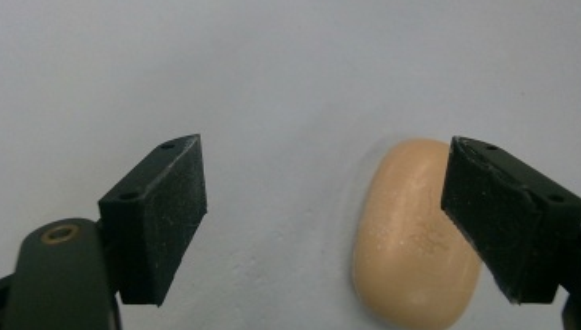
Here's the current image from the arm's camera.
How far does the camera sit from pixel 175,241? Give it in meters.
Approximately 0.087m.
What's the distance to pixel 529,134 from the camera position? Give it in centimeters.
It's roughly 19.8cm from the lens.
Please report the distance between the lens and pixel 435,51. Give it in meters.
Its depth is about 0.216m.
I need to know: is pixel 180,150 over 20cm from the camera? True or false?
False.
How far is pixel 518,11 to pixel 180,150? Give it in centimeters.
About 24.9cm apart.
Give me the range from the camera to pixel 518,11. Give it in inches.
9.0in or so.
